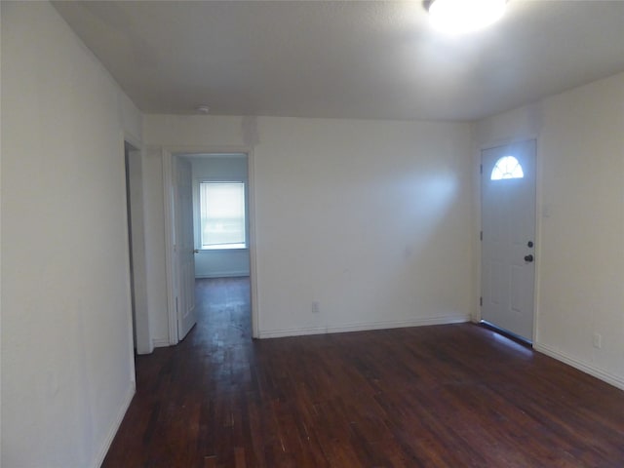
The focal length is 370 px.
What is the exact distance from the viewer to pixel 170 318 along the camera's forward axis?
3.88m

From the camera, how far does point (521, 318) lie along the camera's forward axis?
384cm

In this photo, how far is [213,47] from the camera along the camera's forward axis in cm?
221

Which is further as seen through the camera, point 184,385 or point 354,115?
point 354,115

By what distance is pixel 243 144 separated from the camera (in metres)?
3.95

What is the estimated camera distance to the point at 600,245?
3.00 m

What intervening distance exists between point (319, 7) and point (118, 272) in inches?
85.4

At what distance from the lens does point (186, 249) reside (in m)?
4.32

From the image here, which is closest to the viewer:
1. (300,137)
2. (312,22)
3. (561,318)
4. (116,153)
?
(312,22)

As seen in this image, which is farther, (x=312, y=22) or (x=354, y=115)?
(x=354, y=115)

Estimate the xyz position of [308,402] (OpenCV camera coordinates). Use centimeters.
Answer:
(-3, 124, 273)

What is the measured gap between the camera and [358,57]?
2.39m

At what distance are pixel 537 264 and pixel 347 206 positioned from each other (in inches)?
78.0

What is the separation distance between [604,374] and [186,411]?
324cm

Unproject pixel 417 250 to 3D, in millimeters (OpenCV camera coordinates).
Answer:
(1257, 191, 4414)

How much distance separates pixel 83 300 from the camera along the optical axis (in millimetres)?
1976

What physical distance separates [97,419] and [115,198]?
1.42 meters

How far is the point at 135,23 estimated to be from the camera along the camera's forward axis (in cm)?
193

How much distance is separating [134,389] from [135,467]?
0.93 meters

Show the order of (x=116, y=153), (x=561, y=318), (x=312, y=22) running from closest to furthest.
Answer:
(x=312, y=22), (x=116, y=153), (x=561, y=318)

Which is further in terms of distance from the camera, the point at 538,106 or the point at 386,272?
the point at 386,272

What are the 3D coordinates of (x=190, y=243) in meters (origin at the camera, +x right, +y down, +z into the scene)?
(-1.48, 0.11, 4.53)

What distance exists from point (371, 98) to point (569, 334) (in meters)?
2.73
